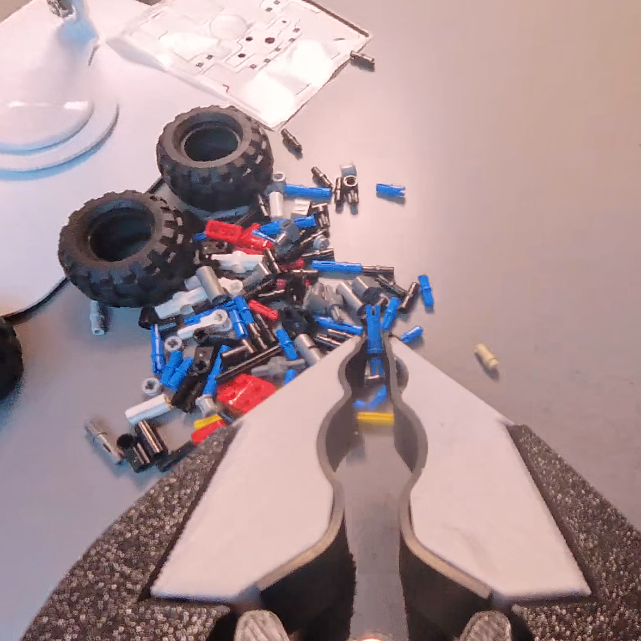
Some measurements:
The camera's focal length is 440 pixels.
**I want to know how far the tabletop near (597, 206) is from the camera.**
22.9 cm.

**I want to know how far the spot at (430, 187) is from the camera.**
24.8 cm.

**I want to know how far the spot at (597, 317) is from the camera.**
19.5 cm.

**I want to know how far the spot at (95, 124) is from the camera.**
28.2 cm.

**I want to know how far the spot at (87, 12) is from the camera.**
31.8 cm.

